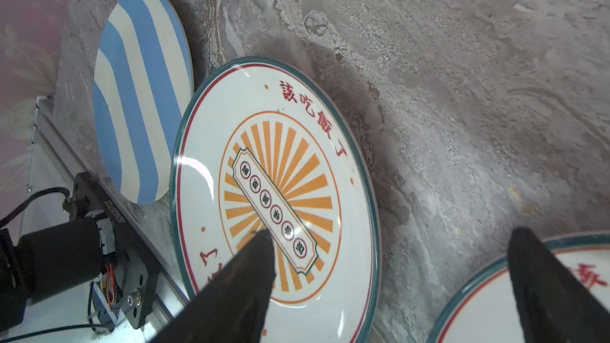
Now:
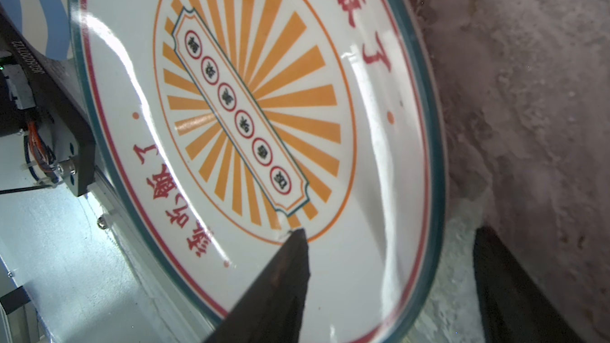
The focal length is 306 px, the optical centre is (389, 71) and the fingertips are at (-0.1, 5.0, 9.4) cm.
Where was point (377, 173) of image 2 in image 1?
[351, 218]
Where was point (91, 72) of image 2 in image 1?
[178, 201]
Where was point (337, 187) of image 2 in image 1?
[333, 239]
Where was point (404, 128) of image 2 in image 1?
[357, 184]
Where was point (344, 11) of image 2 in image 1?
[325, 132]
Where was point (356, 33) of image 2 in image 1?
[332, 142]
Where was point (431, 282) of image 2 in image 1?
[383, 280]
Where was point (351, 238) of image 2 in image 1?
[344, 273]
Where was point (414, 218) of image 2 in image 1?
[369, 234]
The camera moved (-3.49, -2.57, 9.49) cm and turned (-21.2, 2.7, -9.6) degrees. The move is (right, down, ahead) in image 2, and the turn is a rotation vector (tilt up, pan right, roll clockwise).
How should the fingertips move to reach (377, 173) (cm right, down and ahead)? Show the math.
Same point in image 1: (351, 218)
Lens distortion: small, but non-square pixels can throw off triangulation
Depth by eye ~ 10.2 cm
Right of the camera ~ -0.4 cm
Down from the camera ~ 3.2 cm
Offset = (right, down, depth) - fingertips = (-0.4, 3.2, 10.2) - (-0.1, 5.0, 9.4) = (-0.3, -1.8, 0.8) cm
Between the fingers? no
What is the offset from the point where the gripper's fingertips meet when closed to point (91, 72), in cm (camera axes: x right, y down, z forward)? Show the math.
Same point in image 1: (178, 201)
Lens distortion: small
With the camera's turn undone = (178, 201) rotated by (21.2, -2.7, 9.6) degrees = (161, 47)
Disparity in x = 161 - 91 = 70 px
Pixels from centre = 161 - 389 = -228 px
Depth = (focal length * move right - pixels from centre * move ahead) / disparity = (306 * (-3.49) - (-228) * 9.49) / 70 = (-1067.94 - (-2163.72)) / 70 = 1095.78 / 70 = 15.7 cm
Right of the camera = (x - centre x) * depth / focal length = (91 - 389) * 15.7 / 306 = -15.3 cm
Down from the camera = (y - centre y) * depth / focal length = (72 - 71) * 15.7 / 306 = 0.1 cm
Offset = (right, down, depth) - fingertips = (-15.3, 0.1, 15.7) - (-0.1, 5.0, 9.4) = (-15.2, -4.9, 6.3) cm
Between the fingers? no
